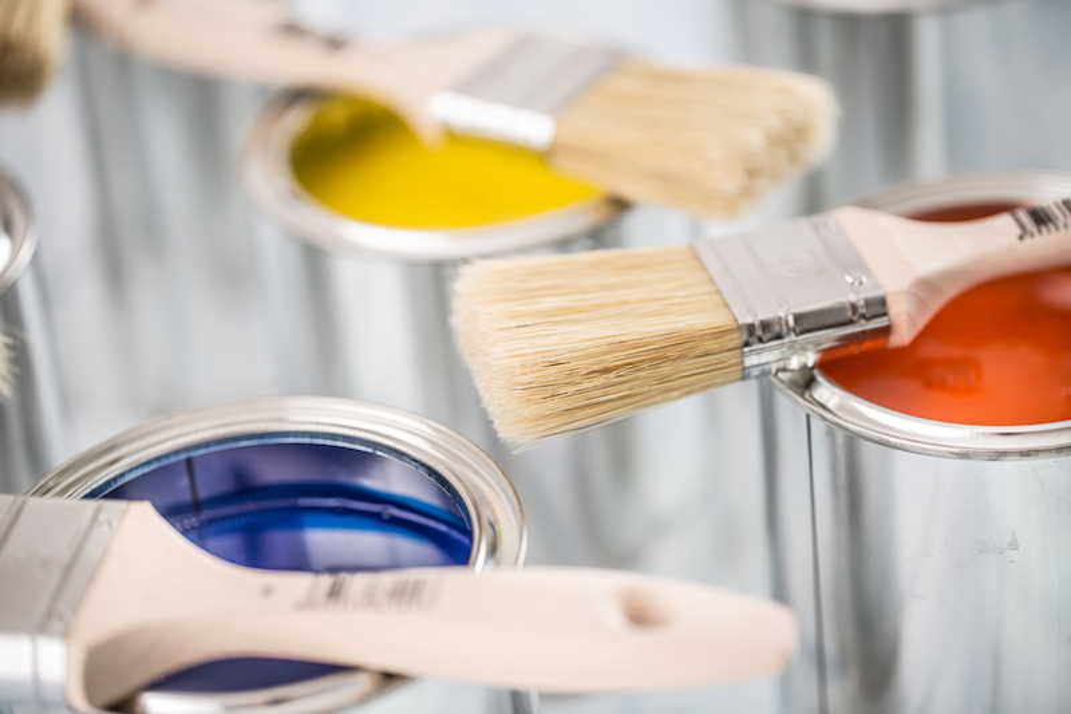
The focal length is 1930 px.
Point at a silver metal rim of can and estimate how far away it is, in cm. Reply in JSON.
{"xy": [383, 237], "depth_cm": 50.9}
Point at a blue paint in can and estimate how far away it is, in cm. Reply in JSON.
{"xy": [299, 520], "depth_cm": 43.9}
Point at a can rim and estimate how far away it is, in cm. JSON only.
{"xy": [325, 421], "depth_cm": 43.4}
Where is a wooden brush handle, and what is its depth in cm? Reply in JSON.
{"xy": [410, 622], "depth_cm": 36.1}
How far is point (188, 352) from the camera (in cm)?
62.1
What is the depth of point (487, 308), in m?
0.431
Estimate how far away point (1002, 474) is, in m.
0.406
